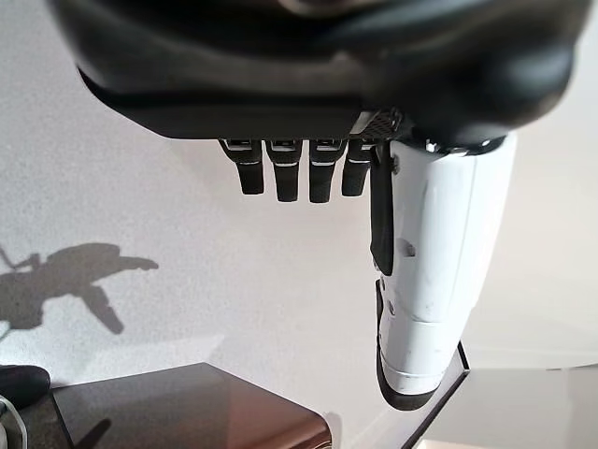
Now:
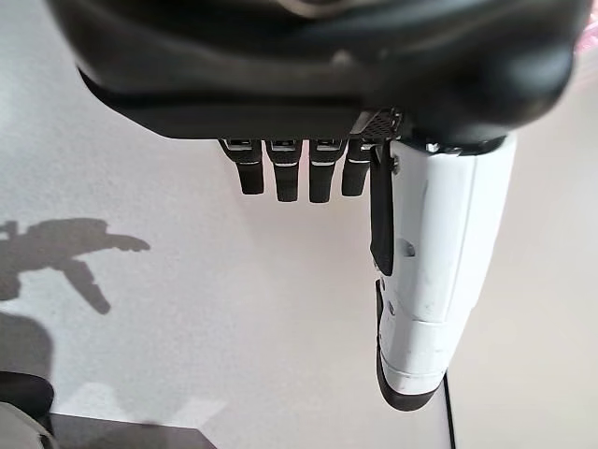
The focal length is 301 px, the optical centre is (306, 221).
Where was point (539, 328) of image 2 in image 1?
[507, 193]
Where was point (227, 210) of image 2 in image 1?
[166, 161]
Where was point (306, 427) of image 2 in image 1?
[309, 334]
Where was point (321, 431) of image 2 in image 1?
[325, 333]
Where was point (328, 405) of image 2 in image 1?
[325, 311]
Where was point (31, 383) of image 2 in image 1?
[22, 368]
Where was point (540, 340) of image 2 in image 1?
[509, 203]
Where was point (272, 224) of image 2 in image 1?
[221, 165]
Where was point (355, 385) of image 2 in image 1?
[347, 289]
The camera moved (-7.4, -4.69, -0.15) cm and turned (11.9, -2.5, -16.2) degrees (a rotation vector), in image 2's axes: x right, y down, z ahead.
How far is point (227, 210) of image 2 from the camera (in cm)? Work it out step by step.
Match in image 1: (166, 161)
Lens distortion: small
Without the rotation = (166, 161) rotated by (-11.9, 2.5, 16.2) degrees = (198, 191)
Disparity in x = 198 - 227 = -29 px
Pixels from centre = 198 - 306 = -108 px
Depth = (focal length * move right - pixels from centre * move ahead) / disparity = (301 * (-7.4) - (-108) * (-0.15)) / (-29) = (-2227.4 - 16.2) / (-29) = -2243.6 / (-29) = 77.4 cm
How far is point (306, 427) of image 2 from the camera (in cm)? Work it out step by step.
Match in image 1: (309, 334)
Lens distortion: small
Without the rotation = (309, 334) rotated by (-11.9, 2.5, 16.2) degrees = (279, 409)
Disparity in x = 279 - 306 = -27 px
Pixels from centre = 279 - 306 = -27 px
Depth = (focal length * move right - pixels from centre * move ahead) / disparity = (301 * (-7.4) - (-27) * (-0.15)) / (-27) = (-2227.4 - 4.05) / (-27) = -2231.45 / (-27) = 82.6 cm
